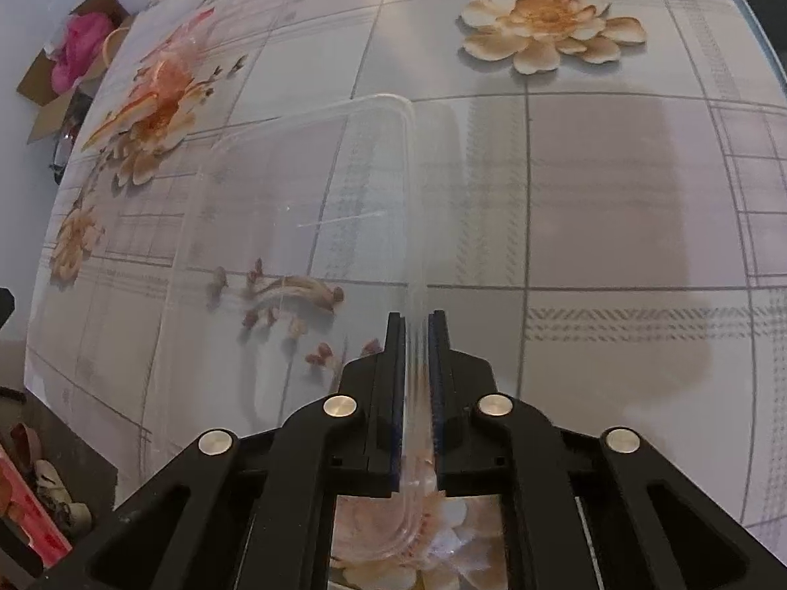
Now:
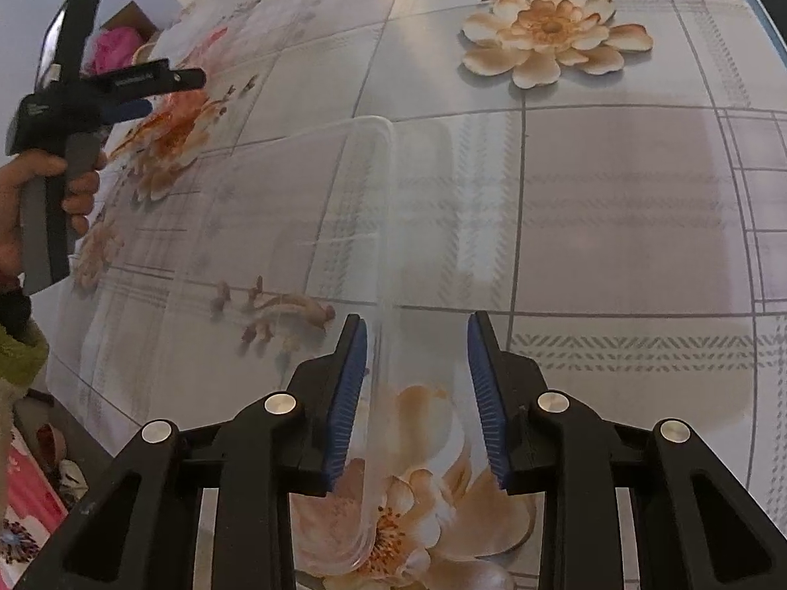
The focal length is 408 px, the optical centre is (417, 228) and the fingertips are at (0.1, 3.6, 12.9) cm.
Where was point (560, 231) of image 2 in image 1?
[568, 211]
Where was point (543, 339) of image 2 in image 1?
[557, 312]
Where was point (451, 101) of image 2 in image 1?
[453, 85]
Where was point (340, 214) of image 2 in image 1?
[344, 195]
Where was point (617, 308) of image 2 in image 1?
[626, 283]
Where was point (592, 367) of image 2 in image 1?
[606, 337]
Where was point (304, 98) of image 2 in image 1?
[297, 80]
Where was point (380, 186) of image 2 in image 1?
[387, 166]
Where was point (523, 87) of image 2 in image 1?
[525, 73]
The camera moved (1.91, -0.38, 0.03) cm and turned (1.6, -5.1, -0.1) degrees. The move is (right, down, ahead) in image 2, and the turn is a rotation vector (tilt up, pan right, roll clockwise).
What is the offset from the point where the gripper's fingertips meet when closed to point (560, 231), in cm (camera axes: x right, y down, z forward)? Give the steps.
Match in image 1: (568, 211)
Lens distortion: small
With the camera's turn undone = (568, 211) rotated by (-1.6, 5.1, 0.1) degrees = (611, 222)
Disparity in x = 611 - 560 = 51 px
Pixels from centre = 611 - 417 = 194 px
Depth = (focal length · move right - pixels from centre · move ahead) / disparity = (408 · 1.91 - 194 · 0.03) / 51 = (779.28 - 5.82) / 51 = 773.46 / 51 = 15.2 cm
Right of the camera ≈ 5.6 cm
Down from the camera ≈ 0.1 cm
Offset = (right, down, depth) - fingertips = (5.6, 0.1, 15.2) - (0.1, 3.6, 12.9) = (5.5, -3.5, 2.3) cm
Is that point where the fingertips would close? no
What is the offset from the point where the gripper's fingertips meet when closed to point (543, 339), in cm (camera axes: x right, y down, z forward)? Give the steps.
Match in image 1: (557, 312)
Lens distortion: small
With the camera's turn undone = (557, 312) rotated by (-1.6, 5.1, 0.1) degrees = (600, 327)
Disparity in x = 600 - 543 = 57 px
Pixels from centre = 600 - 417 = 183 px
Depth = (focal length · move right - pixels from centre · move ahead) / disparity = (408 · 1.91 - 183 · 0.03) / 57 = (779.28 - 5.49) / 57 = 773.79 / 57 = 13.6 cm
Right of the camera ≈ 4.4 cm
Down from the camera ≈ 3.9 cm
Offset = (right, down, depth) - fingertips = (4.4, 3.9, 13.6) - (0.1, 3.6, 12.9) = (4.3, 0.3, 0.7) cm
Is that point where the fingertips would close? maybe
